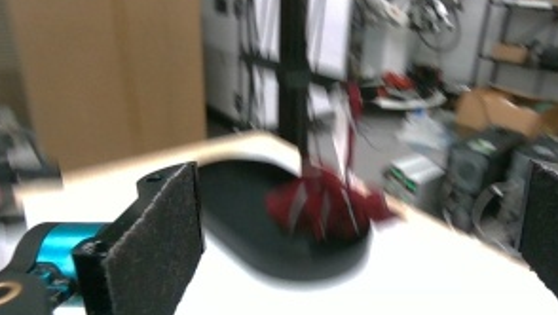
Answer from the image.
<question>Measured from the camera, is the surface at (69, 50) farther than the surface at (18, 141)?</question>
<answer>no</answer>
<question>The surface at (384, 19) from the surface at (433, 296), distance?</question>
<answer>approx. 274 centimetres</answer>
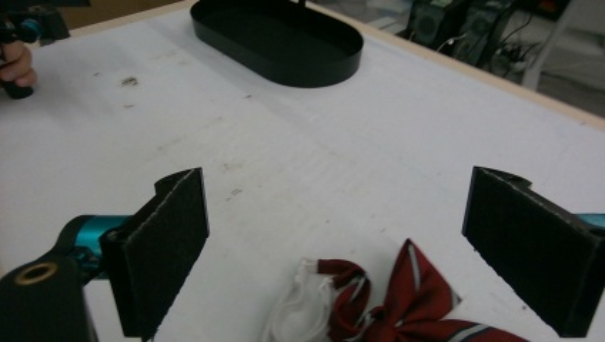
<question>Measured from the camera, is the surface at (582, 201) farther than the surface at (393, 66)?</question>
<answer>no</answer>
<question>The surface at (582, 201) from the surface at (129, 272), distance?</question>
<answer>approx. 35 centimetres</answer>
